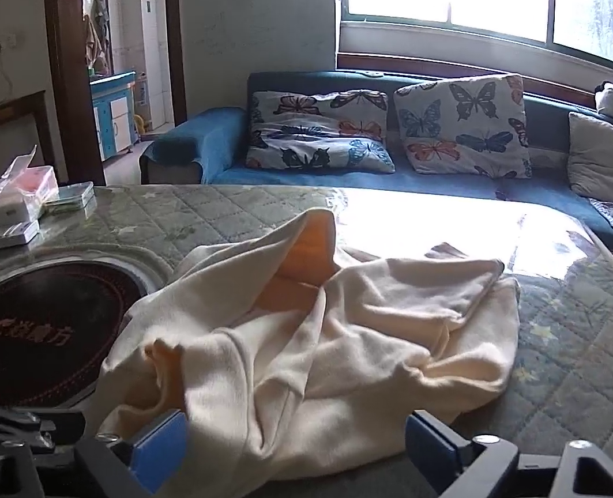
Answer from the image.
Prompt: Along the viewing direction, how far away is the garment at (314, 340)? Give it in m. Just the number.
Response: 0.242

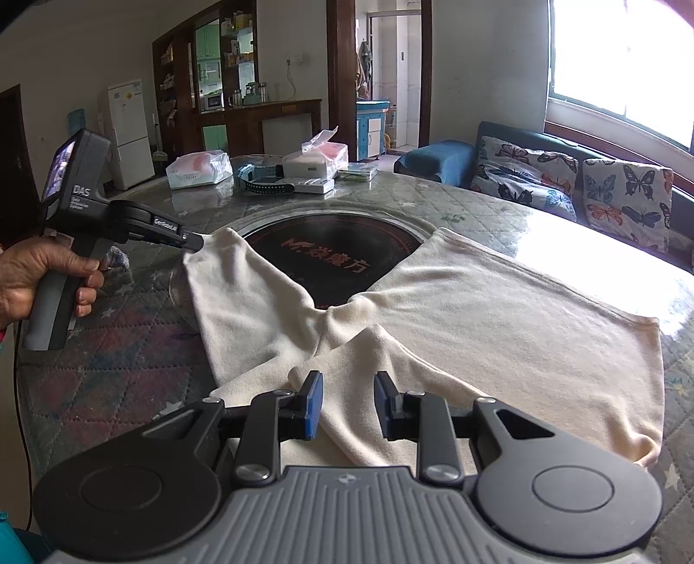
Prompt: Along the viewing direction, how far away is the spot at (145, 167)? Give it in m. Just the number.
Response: 3.384

